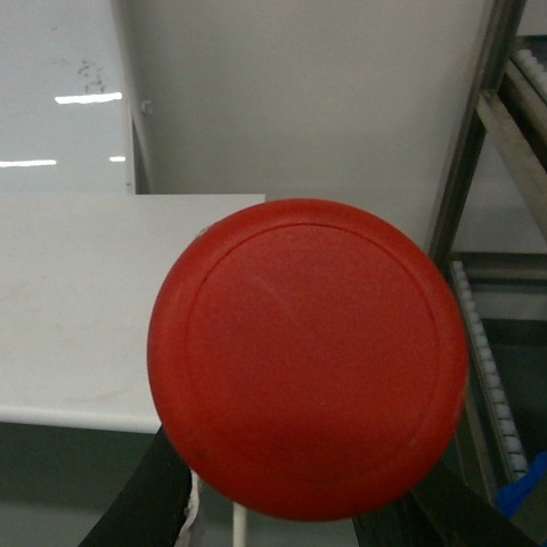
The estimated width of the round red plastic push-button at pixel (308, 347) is 0.04 m.
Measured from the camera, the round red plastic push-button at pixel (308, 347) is 0.06 m away.
